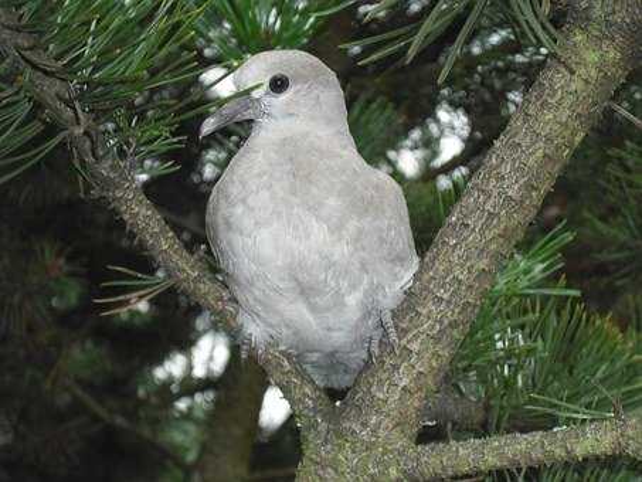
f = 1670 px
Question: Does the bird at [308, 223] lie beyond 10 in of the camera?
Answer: yes

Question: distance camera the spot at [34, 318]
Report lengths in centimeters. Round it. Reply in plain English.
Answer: Along the camera's viewing axis, the spot at [34, 318] is 103 cm out.

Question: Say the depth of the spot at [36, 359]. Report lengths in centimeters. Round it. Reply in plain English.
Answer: The estimated depth of the spot at [36, 359] from the camera is 107 cm.

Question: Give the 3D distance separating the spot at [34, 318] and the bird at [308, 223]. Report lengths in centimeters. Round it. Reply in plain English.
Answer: The spot at [34, 318] and the bird at [308, 223] sit about 26 cm from each other.

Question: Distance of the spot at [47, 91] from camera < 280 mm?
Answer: no

